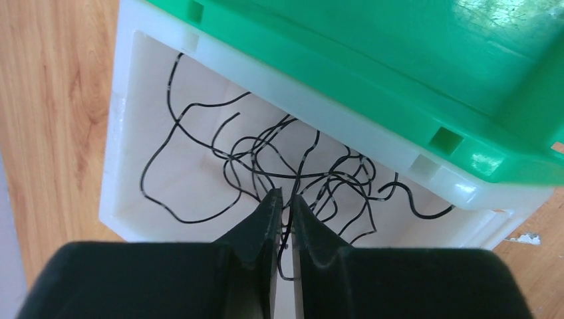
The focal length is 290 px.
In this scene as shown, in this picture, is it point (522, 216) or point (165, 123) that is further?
point (165, 123)

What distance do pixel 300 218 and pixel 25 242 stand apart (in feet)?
1.53

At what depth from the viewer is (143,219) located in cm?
15.7

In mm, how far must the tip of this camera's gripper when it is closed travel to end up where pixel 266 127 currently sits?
56

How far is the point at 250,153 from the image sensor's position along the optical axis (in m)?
0.20

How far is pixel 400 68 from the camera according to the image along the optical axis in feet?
0.47

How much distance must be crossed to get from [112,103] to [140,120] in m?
0.01

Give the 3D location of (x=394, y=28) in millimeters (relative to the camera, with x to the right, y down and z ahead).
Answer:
(53, -66, 141)

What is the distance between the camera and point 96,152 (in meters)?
0.27

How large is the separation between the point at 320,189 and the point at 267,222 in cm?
8.3

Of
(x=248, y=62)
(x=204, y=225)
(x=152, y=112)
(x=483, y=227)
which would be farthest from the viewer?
(x=204, y=225)

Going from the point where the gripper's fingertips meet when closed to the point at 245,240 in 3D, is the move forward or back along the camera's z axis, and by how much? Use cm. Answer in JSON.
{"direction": "back", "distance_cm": 6.6}

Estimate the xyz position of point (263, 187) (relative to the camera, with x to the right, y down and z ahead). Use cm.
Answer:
(-1.6, 1.7, 19.8)

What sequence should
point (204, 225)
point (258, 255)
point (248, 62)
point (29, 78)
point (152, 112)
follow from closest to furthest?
point (258, 255) → point (248, 62) → point (152, 112) → point (204, 225) → point (29, 78)

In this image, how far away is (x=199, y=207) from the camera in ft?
0.58

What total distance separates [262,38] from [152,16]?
46 millimetres

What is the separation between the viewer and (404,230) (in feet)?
0.56

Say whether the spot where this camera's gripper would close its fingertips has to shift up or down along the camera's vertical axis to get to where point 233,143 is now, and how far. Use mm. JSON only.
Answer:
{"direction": "up", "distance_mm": 32}

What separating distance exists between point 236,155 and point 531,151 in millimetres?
157

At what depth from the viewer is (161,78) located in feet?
0.42

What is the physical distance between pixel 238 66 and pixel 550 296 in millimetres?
203

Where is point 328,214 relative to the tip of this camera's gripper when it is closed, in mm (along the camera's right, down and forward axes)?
(28, 15, 36)

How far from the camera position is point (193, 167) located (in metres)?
0.20

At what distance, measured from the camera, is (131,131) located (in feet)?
0.44

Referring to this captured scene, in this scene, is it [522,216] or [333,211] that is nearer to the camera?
[522,216]

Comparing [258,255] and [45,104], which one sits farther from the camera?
[45,104]

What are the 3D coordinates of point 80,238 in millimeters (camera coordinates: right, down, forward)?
(-241, 88, 331)
